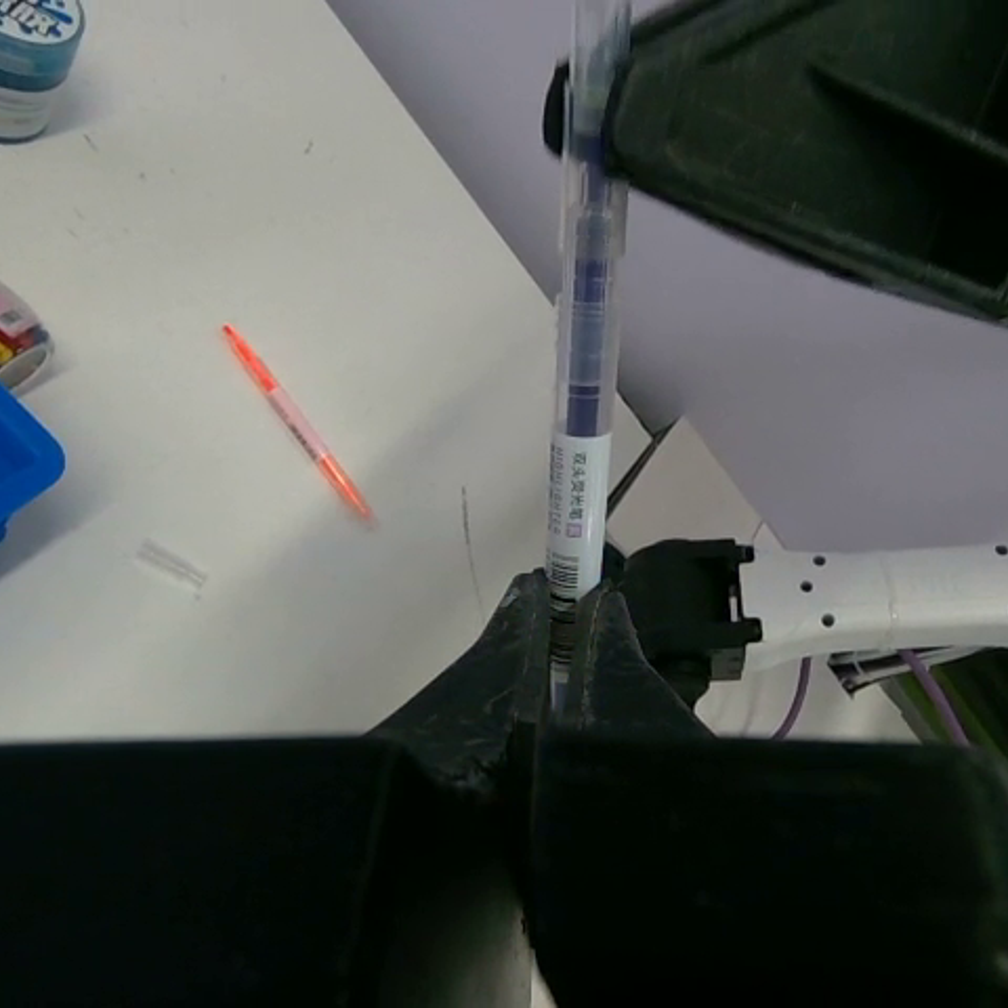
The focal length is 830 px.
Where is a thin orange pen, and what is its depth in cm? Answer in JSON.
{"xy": [261, 376], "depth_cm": 47.5}
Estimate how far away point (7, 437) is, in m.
0.303
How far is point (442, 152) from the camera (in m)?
0.711
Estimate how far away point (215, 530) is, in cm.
42.7
